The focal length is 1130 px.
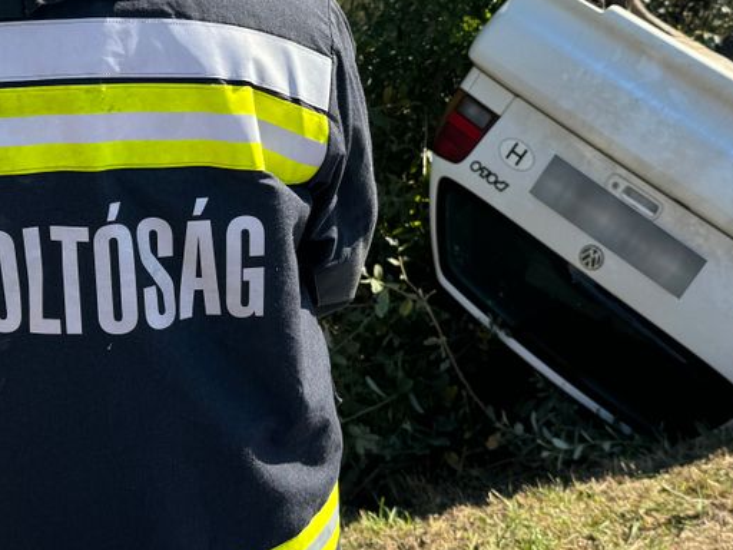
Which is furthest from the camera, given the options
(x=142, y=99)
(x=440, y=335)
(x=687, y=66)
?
(x=440, y=335)

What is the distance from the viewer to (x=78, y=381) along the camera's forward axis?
4.88ft

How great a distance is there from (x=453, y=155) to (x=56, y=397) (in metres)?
3.46

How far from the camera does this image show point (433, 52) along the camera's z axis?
598 centimetres

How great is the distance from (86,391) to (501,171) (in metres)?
3.37

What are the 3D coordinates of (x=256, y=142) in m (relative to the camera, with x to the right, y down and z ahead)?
(-0.15, -0.18, 1.49)

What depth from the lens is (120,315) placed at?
148cm

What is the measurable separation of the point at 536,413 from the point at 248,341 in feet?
11.6

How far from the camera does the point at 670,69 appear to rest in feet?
14.0

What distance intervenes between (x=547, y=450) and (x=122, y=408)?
11.4ft

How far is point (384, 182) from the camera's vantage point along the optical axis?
5.74m

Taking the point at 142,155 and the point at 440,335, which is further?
the point at 440,335

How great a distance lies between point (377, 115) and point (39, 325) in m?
4.37

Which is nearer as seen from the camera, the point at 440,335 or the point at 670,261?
the point at 670,261

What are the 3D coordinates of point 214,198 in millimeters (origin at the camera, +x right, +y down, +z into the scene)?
(-203, -103, 1491)

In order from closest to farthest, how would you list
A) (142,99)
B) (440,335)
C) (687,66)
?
(142,99), (687,66), (440,335)

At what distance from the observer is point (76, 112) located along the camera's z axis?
1.43m

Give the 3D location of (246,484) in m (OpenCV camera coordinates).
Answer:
(-0.17, 0.29, 1.60)

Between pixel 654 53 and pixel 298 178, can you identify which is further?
pixel 654 53

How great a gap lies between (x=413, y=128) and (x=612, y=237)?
1860 mm

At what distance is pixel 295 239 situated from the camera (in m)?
1.61

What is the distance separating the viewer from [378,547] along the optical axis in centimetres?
396

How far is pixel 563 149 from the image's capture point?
4.55 m
